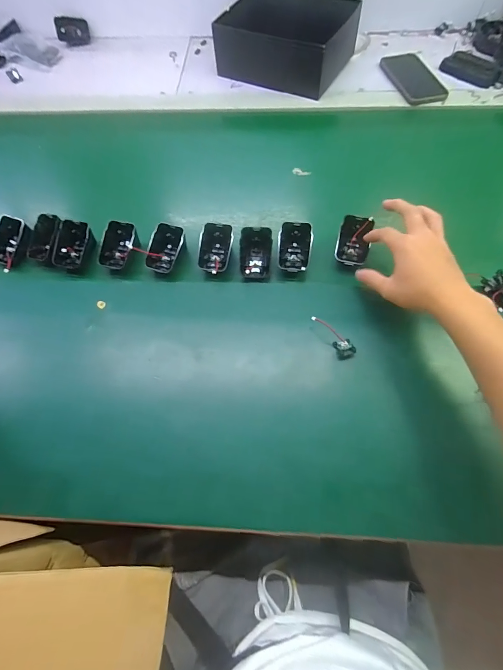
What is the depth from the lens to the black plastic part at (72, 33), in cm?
76.4
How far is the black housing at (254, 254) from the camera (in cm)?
46.9
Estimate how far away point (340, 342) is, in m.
0.401
